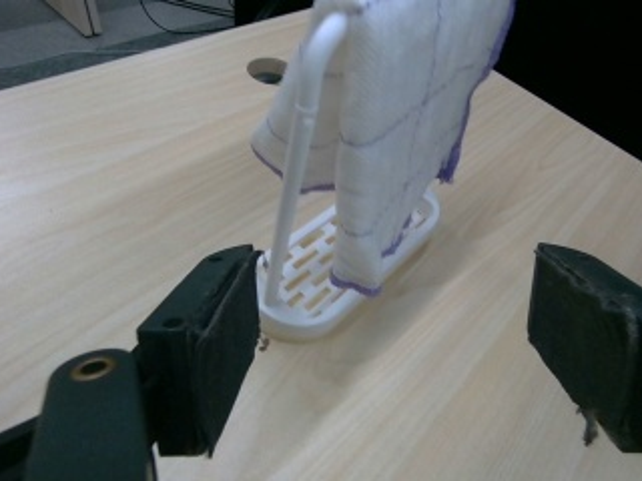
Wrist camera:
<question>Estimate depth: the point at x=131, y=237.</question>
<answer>Approximately 11.8 in.</answer>
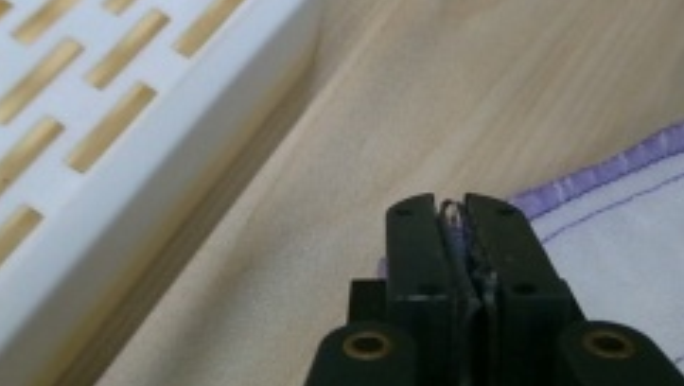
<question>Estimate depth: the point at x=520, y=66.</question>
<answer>Approximately 5.9 in.</answer>
